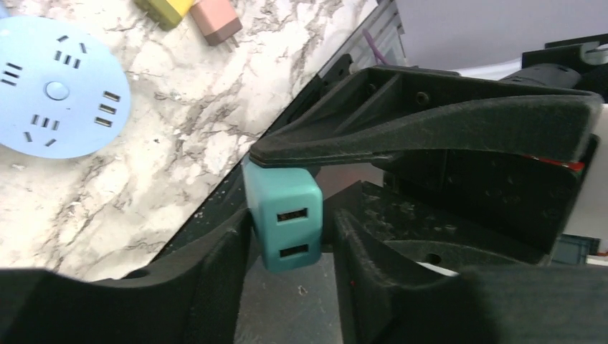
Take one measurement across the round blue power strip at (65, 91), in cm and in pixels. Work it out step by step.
Physical size ≈ 10.6 cm
Opposite edges: (65, 23), (65, 158)
Apparent size = 158 - 23 = 135 px
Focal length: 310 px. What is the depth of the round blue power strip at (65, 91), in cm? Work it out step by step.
Depth = focal length × physical size / apparent size = 310 × 10.6 / 135 = 24.3 cm
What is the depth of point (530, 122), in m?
0.105
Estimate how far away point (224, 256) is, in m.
0.093
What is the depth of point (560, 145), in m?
0.104
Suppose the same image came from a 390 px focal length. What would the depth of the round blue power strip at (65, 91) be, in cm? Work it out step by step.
Depth = focal length × physical size / apparent size = 390 × 10.6 / 135 = 30.6 cm
